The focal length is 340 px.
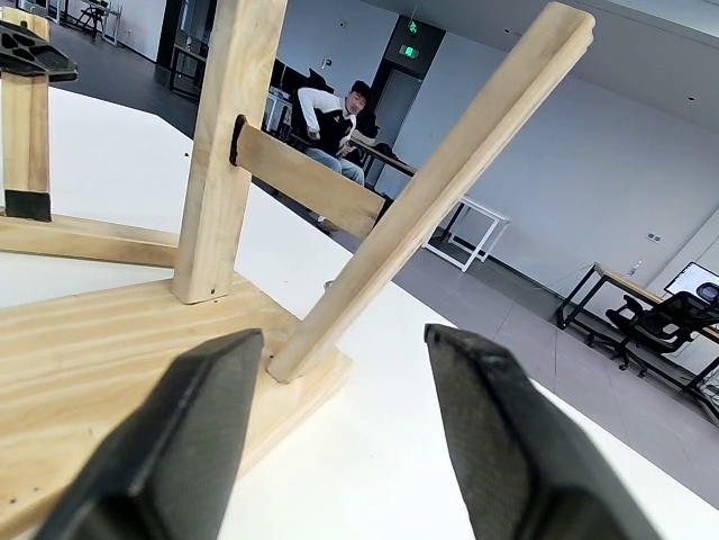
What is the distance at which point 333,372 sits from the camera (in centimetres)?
25.2

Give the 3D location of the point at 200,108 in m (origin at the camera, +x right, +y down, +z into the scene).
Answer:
(-0.089, -0.106, 0.196)

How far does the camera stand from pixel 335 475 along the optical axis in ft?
0.673

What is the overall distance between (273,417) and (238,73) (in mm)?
193

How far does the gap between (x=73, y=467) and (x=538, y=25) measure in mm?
256

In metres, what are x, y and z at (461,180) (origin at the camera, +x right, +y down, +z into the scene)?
(0.047, -0.051, 0.155)

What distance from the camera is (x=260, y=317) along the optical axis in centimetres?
26.4

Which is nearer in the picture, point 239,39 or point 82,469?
point 82,469

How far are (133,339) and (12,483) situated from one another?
8.8 cm

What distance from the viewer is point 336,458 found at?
0.214 m

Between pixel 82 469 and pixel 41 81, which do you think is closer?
pixel 82 469

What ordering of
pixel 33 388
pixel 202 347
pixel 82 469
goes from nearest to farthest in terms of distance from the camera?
pixel 82 469 → pixel 202 347 → pixel 33 388

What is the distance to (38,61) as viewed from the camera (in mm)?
200

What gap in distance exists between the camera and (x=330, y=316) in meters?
0.193

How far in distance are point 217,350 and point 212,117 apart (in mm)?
170

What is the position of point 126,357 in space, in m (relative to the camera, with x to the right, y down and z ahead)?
(-0.127, 0.035, 0.188)

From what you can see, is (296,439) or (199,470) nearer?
(199,470)

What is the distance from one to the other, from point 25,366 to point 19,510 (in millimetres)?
70

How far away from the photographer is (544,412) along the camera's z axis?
6.2cm

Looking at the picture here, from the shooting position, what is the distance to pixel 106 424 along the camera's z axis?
0.156 m

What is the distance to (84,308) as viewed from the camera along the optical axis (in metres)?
0.206

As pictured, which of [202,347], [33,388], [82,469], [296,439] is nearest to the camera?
[82,469]

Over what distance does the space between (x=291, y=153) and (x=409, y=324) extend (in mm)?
259
